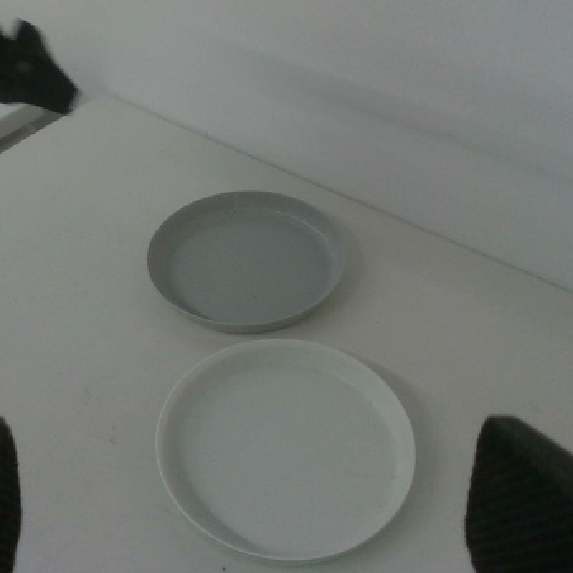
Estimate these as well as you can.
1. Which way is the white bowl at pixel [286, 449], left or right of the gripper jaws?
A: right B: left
A
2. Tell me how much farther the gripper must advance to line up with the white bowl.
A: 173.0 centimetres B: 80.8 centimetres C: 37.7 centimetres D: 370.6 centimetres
C
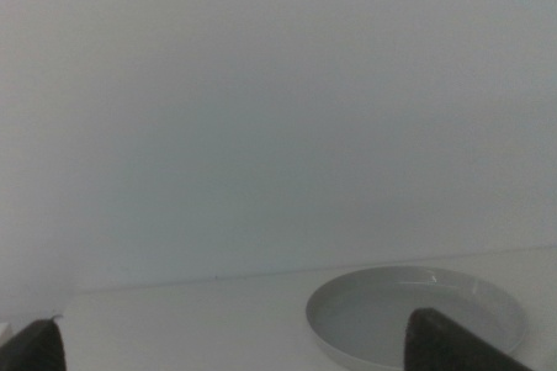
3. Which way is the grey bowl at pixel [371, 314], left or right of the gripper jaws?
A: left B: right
B
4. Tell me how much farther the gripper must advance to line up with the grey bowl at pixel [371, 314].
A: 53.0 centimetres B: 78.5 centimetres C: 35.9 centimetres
C
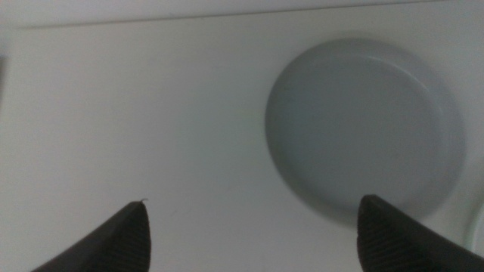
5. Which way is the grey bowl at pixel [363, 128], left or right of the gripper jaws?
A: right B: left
A
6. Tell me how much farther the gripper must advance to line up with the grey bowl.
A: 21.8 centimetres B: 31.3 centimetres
A
